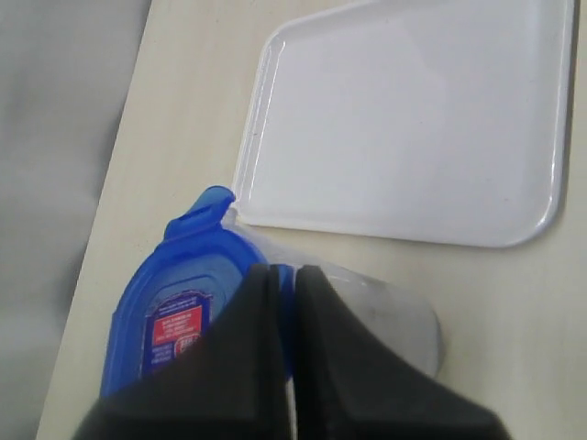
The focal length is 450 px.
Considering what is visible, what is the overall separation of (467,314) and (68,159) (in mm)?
499

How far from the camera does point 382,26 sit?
360mm

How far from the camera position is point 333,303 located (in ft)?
0.314

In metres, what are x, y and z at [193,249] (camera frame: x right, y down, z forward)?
(-0.037, 0.019, 0.169)

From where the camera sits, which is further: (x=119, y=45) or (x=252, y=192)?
(x=119, y=45)

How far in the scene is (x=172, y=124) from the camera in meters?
0.527

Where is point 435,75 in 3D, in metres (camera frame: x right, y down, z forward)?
(0.101, -0.087, 0.318)

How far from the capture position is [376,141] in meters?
0.337

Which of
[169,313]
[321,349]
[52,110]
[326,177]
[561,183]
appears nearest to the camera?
[321,349]

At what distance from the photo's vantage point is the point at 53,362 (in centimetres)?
56.1

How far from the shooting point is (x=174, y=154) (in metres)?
0.509

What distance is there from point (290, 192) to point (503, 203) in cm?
16.8

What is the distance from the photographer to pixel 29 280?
0.538 metres

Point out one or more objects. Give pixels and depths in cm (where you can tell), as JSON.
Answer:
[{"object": "tray", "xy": [413, 120], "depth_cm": 32.1}, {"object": "container", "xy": [404, 321]}, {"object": "lid", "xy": [175, 307], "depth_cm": 16.5}]

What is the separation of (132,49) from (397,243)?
1.622 ft

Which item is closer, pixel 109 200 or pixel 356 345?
pixel 356 345

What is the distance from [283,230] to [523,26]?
0.222 metres

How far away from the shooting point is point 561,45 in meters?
0.269
